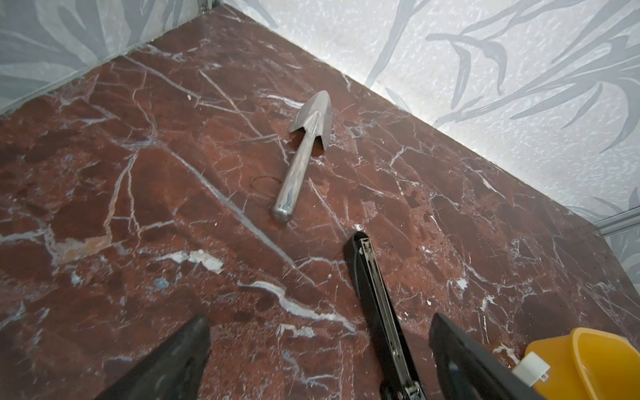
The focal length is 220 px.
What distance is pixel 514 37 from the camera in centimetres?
43.9

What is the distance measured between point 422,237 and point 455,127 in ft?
1.261

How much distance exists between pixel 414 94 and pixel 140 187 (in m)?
0.574

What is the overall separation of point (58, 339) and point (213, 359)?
0.331ft

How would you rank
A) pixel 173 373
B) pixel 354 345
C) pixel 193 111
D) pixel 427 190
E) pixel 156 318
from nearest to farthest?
pixel 173 373
pixel 156 318
pixel 354 345
pixel 193 111
pixel 427 190

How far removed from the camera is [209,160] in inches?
10.52

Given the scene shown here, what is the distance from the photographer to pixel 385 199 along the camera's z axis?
35.3 centimetres

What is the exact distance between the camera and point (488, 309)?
31.8cm

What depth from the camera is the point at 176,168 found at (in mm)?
247

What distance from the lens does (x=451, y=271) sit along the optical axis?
0.329 meters

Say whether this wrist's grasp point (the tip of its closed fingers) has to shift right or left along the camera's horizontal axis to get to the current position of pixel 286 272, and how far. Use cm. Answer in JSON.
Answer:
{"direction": "left", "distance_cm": 3.4}

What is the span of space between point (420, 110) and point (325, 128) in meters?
0.346

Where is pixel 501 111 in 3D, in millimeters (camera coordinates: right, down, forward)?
(435, -194, 534)

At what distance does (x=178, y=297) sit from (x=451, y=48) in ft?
2.018

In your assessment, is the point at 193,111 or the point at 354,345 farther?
the point at 193,111

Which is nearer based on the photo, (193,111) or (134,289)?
(134,289)

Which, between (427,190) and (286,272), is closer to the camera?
(286,272)

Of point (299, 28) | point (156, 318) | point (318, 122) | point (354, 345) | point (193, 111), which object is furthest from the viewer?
point (299, 28)

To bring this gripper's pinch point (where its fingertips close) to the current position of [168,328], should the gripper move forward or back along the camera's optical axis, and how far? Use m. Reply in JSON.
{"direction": "forward", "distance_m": 0.083}

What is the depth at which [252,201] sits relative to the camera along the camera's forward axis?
262mm

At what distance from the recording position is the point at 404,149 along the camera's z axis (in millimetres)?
450

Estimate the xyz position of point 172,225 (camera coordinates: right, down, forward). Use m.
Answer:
(-0.141, 0.024, 0.216)

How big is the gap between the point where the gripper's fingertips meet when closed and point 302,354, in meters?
0.137

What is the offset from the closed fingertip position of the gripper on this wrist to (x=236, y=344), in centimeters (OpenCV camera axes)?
(-6.9, 6.4, 9.5)

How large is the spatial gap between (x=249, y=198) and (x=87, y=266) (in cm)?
14.2

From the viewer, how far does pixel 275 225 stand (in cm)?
25.7

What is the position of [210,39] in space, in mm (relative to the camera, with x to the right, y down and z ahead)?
(-187, -256, 386)
